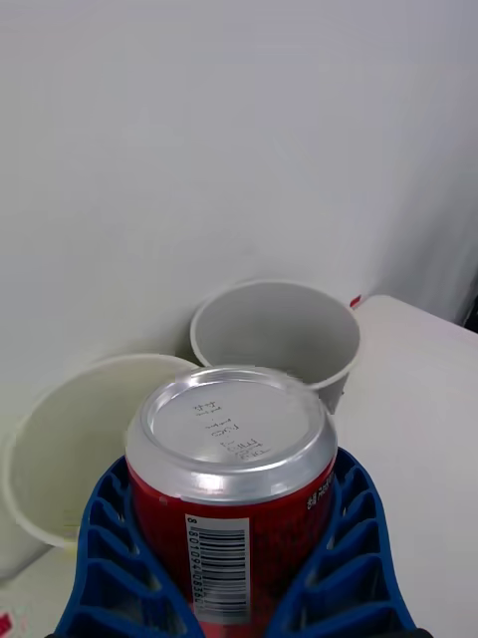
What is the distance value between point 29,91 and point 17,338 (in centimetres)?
20.5

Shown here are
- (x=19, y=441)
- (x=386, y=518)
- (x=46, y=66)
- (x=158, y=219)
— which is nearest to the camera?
(x=46, y=66)

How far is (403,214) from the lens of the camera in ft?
2.709

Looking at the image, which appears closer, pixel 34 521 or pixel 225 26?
pixel 34 521

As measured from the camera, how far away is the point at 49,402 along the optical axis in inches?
15.70

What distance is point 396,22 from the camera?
52.8cm

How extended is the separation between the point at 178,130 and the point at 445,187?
78.8cm

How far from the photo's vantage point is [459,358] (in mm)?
748

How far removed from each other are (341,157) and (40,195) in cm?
43.9

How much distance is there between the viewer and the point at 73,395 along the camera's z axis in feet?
1.372

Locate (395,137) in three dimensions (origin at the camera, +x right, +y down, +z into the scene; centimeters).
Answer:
(27.1, -31.5, 66.4)

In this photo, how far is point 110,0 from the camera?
0.972 ft

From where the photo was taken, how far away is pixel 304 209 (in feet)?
1.905

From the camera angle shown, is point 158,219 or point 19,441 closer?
point 19,441

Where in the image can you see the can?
[234,489]

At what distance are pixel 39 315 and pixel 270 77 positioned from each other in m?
0.352

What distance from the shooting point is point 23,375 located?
0.377 metres

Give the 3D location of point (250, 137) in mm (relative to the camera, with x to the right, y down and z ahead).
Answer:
(15, -213, 451)
